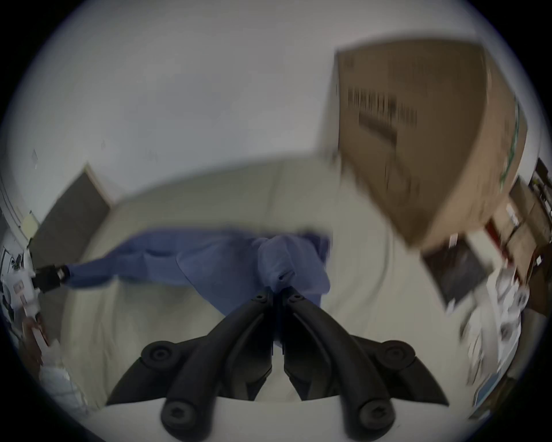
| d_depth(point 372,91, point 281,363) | 116 mm. |
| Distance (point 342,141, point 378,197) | 353 mm. |
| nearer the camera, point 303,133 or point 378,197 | Point 378,197. |
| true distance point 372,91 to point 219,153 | 678 mm. |
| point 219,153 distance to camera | 711 mm. |
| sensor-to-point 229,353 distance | 48 mm. |
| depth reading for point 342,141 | 637 mm. |
